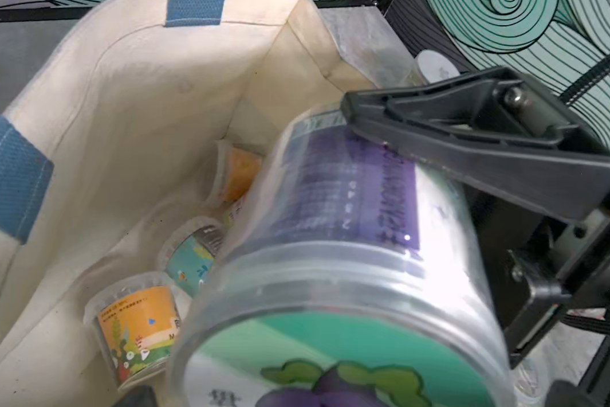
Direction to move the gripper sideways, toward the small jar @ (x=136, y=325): left.
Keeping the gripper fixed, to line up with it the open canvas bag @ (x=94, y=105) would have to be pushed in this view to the right.
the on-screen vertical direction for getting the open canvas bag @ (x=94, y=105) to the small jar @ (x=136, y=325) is down
